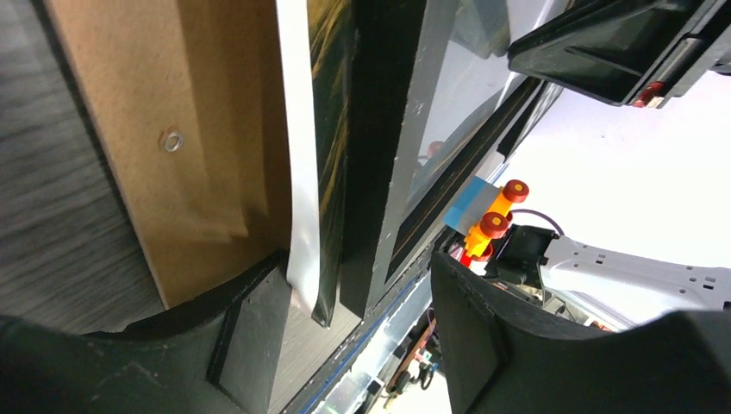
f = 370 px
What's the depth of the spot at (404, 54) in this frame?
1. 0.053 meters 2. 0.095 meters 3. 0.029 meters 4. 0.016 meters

2

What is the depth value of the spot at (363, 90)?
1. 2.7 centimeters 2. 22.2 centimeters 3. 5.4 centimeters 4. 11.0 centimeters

4

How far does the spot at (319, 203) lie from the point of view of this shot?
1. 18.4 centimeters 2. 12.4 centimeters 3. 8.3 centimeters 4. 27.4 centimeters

2

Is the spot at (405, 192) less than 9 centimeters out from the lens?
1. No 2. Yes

1

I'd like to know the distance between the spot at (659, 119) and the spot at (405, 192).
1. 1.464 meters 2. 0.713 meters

2

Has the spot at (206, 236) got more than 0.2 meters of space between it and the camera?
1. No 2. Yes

1

